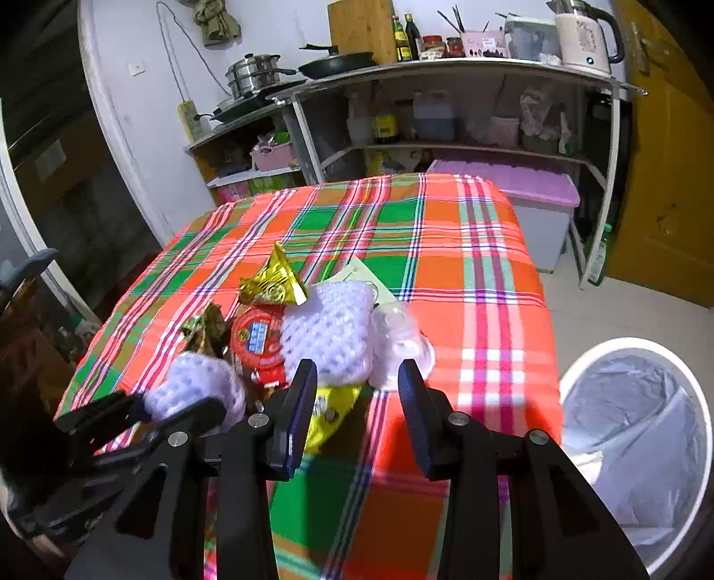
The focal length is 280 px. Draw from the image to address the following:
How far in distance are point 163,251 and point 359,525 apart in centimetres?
55.8

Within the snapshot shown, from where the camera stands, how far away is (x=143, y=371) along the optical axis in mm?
223

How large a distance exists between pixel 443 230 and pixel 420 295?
0.316 ft

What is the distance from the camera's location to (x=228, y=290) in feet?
0.917

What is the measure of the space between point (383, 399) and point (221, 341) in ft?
0.445

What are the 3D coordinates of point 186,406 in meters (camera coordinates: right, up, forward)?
(-0.095, -0.060, 0.126)

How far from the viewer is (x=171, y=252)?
43.6 cm

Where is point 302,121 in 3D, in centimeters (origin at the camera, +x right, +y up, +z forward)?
(-18.3, 62.5, 80.3)

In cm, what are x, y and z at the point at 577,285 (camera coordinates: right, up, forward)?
(81.9, 5.4, 76.5)

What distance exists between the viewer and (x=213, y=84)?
103.0 centimetres

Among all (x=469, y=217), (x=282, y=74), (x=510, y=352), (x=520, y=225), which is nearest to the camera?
(x=510, y=352)

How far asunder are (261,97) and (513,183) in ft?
3.128

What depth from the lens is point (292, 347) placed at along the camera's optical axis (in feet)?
0.488

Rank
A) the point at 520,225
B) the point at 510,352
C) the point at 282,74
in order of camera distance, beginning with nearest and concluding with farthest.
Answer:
1. the point at 510,352
2. the point at 520,225
3. the point at 282,74

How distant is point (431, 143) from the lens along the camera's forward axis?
3.022ft

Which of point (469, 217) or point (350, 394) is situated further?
point (469, 217)

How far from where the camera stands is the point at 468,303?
194mm

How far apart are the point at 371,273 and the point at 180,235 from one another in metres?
0.466

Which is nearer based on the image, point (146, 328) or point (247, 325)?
point (247, 325)

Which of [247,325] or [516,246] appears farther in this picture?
[516,246]

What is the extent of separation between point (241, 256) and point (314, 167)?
74.8cm

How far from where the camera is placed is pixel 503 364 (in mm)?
152

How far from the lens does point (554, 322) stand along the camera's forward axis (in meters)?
0.706
